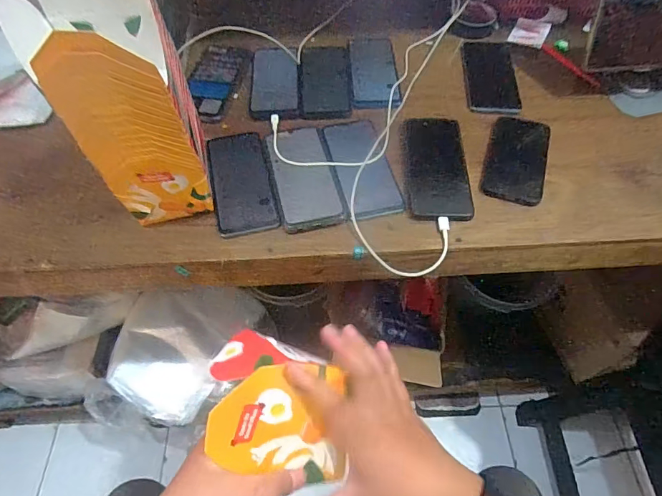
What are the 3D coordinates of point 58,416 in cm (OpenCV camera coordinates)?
(-66.6, 41.2, 103.1)

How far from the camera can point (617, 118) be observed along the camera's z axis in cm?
59.7

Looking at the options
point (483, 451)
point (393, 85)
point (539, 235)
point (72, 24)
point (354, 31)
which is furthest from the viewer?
point (483, 451)

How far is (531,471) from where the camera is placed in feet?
3.33

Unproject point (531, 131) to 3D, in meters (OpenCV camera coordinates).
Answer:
(0.272, -0.158, 0.571)

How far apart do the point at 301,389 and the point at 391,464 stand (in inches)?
3.43

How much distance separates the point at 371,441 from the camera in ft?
1.04

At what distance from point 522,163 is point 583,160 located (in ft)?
0.27

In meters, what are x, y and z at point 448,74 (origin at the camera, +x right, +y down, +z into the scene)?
(0.178, -0.263, 0.640)

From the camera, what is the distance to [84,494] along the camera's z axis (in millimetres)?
1086

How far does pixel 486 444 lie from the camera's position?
42.11 inches

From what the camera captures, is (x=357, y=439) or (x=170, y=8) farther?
(x=170, y=8)

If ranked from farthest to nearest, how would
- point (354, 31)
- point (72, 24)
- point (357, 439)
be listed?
point (354, 31) > point (72, 24) > point (357, 439)

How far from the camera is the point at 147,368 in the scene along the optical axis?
845 mm

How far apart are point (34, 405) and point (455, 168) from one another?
40.94 inches

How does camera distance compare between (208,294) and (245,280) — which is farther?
(208,294)

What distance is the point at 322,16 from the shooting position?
70.5cm

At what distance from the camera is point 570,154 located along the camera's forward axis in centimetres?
55.7

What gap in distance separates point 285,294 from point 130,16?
555 mm

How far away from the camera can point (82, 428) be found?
111.7cm

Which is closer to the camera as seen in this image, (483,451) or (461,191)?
(461,191)

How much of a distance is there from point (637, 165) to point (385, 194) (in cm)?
33.7

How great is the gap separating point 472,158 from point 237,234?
1.056 feet
